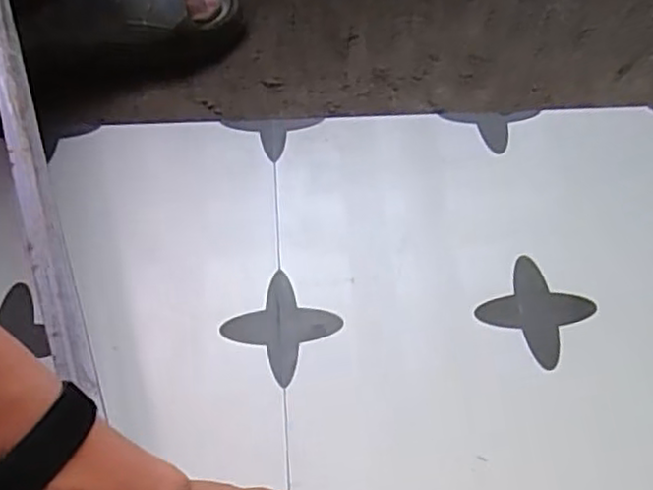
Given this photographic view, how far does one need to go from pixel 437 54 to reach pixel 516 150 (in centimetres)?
13.7

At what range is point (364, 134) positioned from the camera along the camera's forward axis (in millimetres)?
615

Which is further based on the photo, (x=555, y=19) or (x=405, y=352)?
(x=555, y=19)

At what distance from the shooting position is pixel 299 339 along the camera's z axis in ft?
1.665

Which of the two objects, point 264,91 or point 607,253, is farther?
point 264,91

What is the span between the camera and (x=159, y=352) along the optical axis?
512 mm

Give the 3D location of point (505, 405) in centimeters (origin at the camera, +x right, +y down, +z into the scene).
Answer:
(13.4, 12.0, 49.4)

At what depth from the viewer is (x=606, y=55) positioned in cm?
68.3

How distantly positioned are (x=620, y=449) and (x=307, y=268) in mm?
269

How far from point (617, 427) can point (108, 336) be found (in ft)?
1.270

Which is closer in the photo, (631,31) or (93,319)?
(93,319)

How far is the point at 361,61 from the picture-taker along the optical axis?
2.217 ft

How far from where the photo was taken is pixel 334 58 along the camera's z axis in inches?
26.63

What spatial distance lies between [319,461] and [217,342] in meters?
0.117

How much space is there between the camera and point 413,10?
2.341 ft

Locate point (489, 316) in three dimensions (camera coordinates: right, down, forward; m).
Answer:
(0.128, 0.056, 0.525)

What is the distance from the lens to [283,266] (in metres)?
0.540

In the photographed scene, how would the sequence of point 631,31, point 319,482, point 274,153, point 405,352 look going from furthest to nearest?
point 631,31 → point 274,153 → point 405,352 → point 319,482

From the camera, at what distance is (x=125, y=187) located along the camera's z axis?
576 millimetres

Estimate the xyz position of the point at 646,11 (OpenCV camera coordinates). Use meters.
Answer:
(0.347, -0.252, 0.724)

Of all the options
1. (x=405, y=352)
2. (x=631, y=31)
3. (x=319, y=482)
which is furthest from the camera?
(x=631, y=31)

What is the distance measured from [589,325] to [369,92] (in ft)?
0.985

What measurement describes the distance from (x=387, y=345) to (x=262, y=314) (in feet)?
0.327
